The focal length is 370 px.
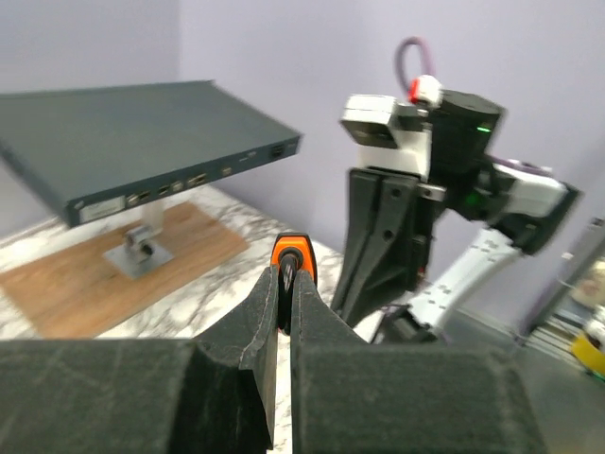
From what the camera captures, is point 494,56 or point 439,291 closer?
point 439,291

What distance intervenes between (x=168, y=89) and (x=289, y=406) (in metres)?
0.792

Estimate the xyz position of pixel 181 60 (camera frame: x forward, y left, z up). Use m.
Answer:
(0.972, 0.328, 0.454)

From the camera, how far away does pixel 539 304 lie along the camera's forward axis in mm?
814

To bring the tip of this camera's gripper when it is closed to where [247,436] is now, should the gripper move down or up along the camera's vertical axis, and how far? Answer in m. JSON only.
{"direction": "down", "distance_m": 0.017}

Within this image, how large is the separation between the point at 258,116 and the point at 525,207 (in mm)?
499

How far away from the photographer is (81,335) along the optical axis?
0.603 m

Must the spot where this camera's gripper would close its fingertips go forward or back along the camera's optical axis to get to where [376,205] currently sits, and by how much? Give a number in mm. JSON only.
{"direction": "forward", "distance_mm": 143}

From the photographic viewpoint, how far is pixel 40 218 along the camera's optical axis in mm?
794

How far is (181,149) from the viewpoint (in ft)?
1.823

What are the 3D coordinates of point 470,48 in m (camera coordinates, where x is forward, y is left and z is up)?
(0.683, -0.308, 0.341)

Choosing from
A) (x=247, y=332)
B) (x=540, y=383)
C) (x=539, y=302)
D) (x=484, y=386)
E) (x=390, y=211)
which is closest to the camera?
(x=484, y=386)

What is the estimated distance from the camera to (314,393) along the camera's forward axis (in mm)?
31

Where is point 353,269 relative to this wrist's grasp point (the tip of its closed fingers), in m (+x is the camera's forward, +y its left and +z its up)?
(0.137, -0.043, -0.010)

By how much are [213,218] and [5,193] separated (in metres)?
0.420

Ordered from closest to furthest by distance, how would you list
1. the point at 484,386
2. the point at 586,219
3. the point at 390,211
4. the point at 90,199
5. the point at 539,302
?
the point at 484,386 → the point at 390,211 → the point at 90,199 → the point at 586,219 → the point at 539,302

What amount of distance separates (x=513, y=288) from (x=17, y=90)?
1.074m

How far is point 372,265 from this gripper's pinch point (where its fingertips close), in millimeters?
144

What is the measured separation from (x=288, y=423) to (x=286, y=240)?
0.109 metres

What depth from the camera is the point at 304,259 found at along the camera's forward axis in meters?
0.161

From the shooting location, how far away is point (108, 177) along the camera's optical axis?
0.457 m

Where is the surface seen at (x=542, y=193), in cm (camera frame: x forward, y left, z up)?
(48.6, -31.4, 5.1)

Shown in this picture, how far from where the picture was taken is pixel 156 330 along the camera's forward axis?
25.83 inches

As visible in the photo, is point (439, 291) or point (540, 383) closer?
point (439, 291)

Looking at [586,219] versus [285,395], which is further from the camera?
[586,219]

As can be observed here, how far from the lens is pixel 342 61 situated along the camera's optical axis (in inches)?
31.27

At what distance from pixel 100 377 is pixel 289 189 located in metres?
0.978
